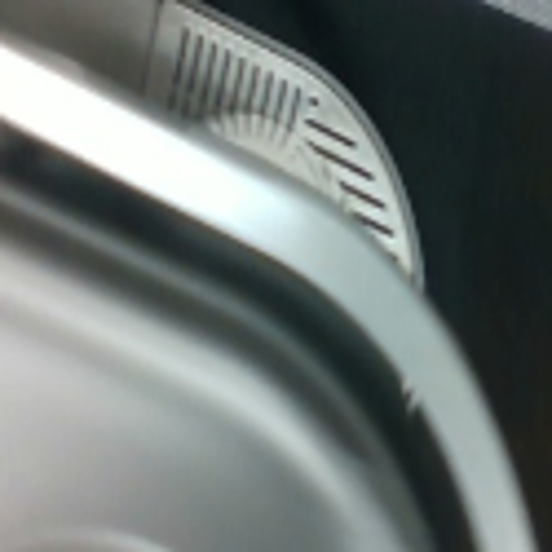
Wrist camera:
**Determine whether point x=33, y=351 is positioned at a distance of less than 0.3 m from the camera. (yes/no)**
Yes.

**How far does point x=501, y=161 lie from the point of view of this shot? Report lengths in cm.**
44.2 cm.

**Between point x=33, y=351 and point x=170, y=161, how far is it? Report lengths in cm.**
2.7 cm.

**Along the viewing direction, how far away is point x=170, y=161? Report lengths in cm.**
16.1 cm.

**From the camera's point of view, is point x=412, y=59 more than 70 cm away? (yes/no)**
No.

